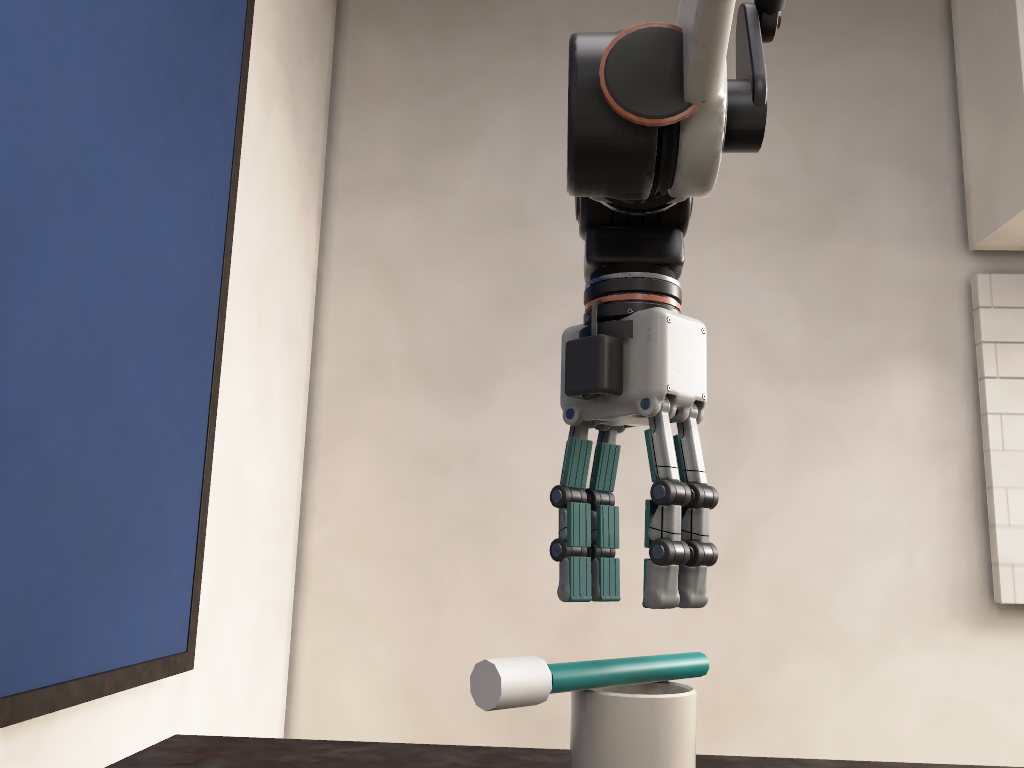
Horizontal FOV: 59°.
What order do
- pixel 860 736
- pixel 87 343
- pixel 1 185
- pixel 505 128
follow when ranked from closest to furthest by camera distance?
pixel 1 185 < pixel 87 343 < pixel 860 736 < pixel 505 128

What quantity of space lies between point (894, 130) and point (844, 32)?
1.135ft

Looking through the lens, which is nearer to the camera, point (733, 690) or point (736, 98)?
point (736, 98)

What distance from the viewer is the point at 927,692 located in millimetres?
2344

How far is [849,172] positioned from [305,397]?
1.711m

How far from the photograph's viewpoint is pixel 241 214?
6.576 ft

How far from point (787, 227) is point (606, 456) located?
2197 mm

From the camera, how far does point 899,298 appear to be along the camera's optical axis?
2.549 m

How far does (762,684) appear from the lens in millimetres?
2366

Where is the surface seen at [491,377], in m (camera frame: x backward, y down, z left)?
(-2.558, -0.019, 0.059)

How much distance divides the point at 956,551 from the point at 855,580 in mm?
283

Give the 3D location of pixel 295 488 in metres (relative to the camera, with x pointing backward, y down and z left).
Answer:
(-2.462, 0.287, 0.595)

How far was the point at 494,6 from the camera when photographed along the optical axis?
2.784 meters

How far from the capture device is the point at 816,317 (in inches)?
100.36

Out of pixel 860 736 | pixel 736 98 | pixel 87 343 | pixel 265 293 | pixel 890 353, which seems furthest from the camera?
pixel 890 353

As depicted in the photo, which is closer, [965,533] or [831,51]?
[965,533]

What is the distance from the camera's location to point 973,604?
7.810 feet

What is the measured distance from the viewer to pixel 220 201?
172.8 centimetres

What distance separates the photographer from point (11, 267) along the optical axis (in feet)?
3.515

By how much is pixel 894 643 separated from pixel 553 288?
52.50 inches

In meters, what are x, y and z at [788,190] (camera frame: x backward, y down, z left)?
(-2.626, -0.567, -0.811)

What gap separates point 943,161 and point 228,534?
7.298 ft

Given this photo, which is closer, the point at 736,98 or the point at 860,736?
the point at 736,98
